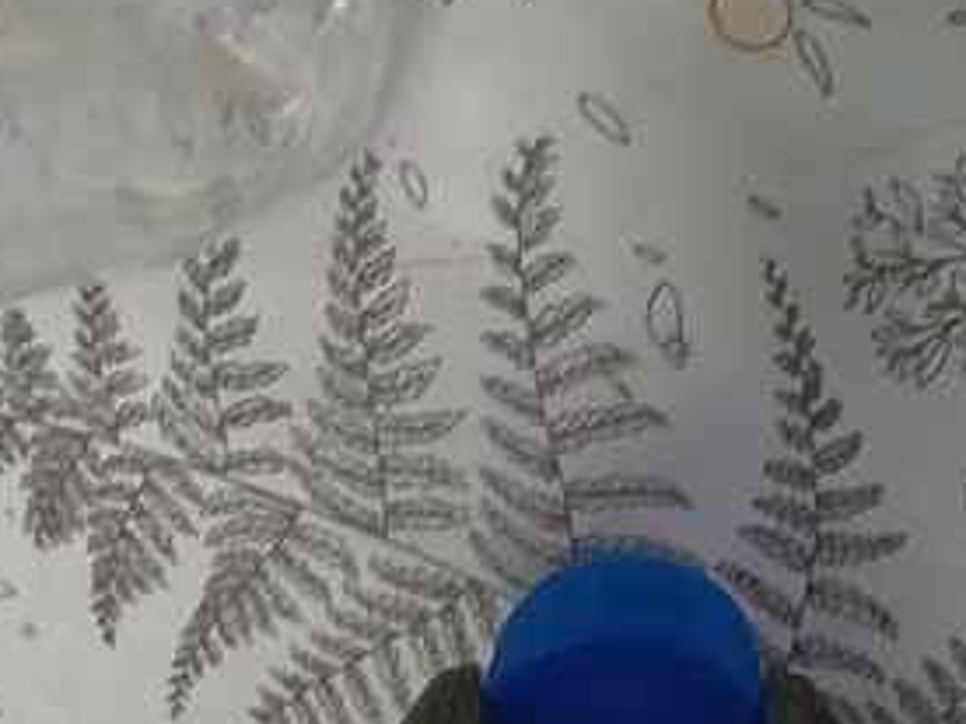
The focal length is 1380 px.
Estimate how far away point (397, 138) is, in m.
0.152
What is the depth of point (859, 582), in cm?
15.8
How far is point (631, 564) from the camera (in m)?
0.144
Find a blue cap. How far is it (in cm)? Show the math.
Position in the image: (628, 669)
Edge pixels: (488, 711), (764, 711)
Size in pixels = 764 - 488 = 276 px
Real size ≈ 2.6 cm
Distance = focal length × real size / size in pixels = 1380 × 2.6 / 276 = 13.0 cm
